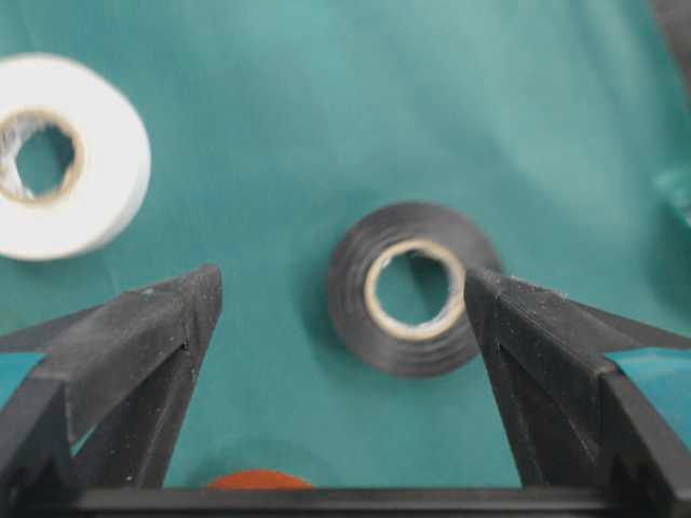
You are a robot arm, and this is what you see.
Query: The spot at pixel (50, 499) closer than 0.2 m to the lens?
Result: Yes
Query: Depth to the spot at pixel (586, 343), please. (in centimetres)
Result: 10 cm
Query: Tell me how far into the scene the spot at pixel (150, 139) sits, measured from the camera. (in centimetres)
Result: 28 cm
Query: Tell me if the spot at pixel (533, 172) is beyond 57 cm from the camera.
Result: No
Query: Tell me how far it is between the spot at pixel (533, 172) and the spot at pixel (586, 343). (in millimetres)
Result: 186 mm
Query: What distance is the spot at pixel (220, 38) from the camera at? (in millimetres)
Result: 281 mm
